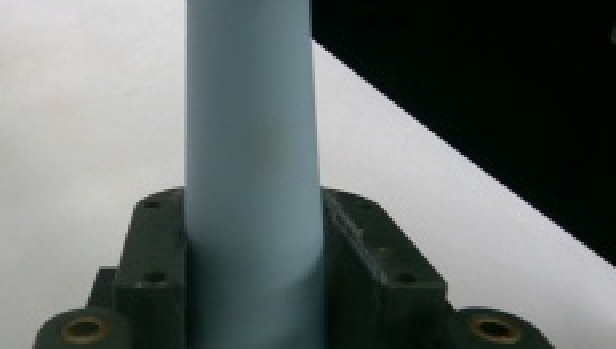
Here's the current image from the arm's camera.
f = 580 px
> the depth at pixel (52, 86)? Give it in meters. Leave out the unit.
0.237
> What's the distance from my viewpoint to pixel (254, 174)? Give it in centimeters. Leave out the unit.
8.5
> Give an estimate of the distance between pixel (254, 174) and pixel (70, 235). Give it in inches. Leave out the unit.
4.8
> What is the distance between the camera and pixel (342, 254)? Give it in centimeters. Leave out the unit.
9.1
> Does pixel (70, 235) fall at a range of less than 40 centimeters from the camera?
Yes
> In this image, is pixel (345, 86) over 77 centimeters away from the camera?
No
